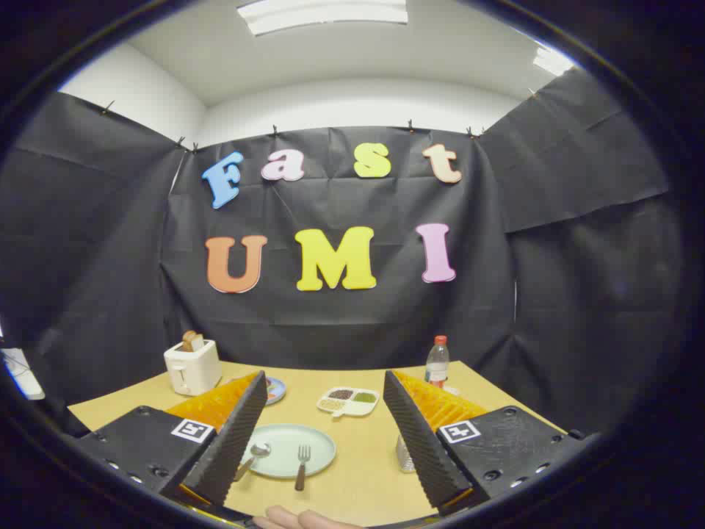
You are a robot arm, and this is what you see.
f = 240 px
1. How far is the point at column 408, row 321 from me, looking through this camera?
Roughly 105.2 cm from the viewpoint.
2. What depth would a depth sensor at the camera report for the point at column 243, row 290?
It's about 106.8 cm away.
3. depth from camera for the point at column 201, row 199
Depth: 112.3 cm.
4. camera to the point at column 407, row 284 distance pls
Looks like 107.7 cm.
